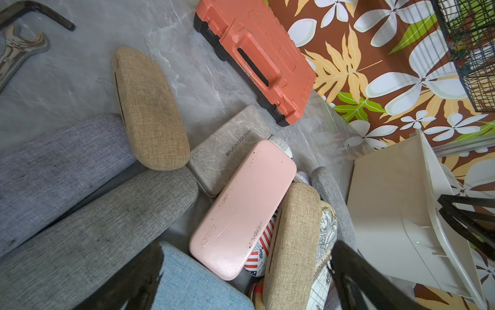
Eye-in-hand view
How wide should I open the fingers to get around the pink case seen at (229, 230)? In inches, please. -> 2.7 in.
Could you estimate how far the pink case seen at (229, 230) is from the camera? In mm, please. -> 206 mm.
